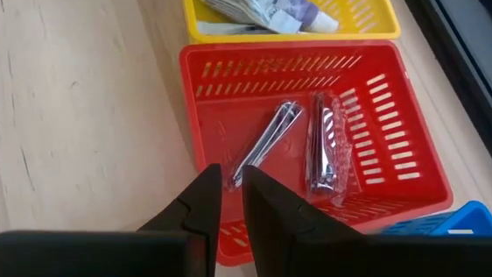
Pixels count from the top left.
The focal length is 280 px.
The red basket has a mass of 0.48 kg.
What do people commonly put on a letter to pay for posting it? A postage stamp
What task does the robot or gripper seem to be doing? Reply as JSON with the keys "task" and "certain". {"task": "picking up or placing a wrapped item in a basket", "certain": false}
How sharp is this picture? Slightly soft and low resolution
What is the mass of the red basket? 0.48 kg
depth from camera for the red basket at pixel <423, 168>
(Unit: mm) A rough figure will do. 179
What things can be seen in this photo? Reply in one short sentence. Red, yellow and blue plastic baskets on a light wooden surface, clear-wrapped items, and dark gripper fingers.
